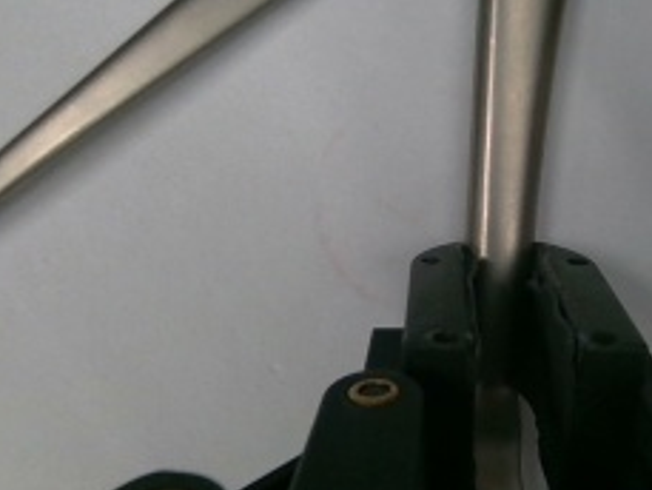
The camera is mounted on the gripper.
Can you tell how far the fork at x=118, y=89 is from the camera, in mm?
114 mm
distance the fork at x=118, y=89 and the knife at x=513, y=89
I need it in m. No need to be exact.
0.07 m
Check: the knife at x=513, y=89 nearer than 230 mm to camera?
yes
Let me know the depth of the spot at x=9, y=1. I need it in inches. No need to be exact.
5 in
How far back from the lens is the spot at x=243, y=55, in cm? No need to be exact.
11 cm
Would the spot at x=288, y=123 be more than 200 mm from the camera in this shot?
no
